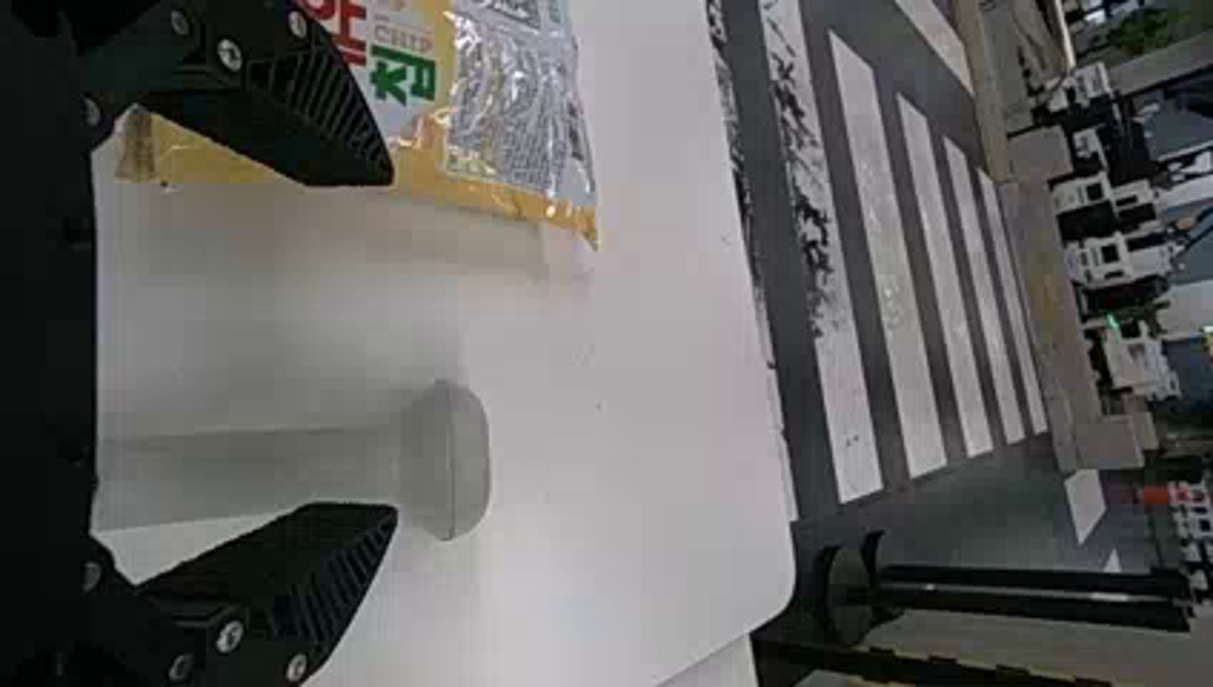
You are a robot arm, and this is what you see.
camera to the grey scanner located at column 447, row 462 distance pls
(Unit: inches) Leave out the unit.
9.8

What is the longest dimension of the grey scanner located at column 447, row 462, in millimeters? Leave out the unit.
65

